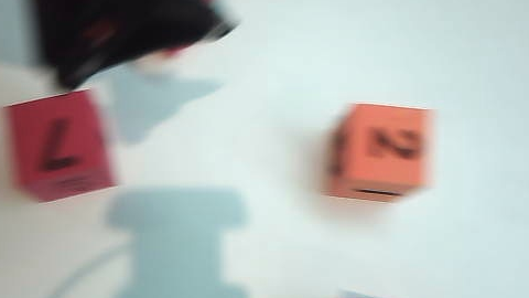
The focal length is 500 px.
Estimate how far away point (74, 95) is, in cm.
30.3
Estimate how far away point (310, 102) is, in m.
0.369
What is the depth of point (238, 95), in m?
0.365
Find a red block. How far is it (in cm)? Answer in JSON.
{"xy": [60, 152], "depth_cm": 29.5}
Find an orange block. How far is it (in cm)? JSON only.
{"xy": [380, 141], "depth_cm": 31.1}
